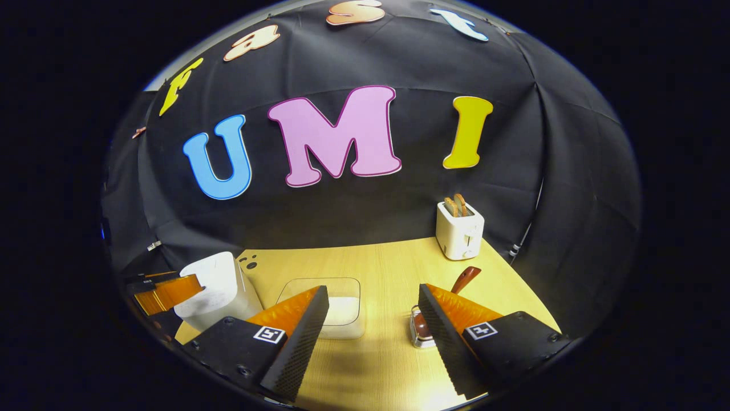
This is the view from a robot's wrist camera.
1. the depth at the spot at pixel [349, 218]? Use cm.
64.3 cm
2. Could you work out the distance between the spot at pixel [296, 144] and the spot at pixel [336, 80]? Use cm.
23.2 cm
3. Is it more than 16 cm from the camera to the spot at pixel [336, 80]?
yes
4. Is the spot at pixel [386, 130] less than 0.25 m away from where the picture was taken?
no
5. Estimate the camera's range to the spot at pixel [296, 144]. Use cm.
45.7 cm
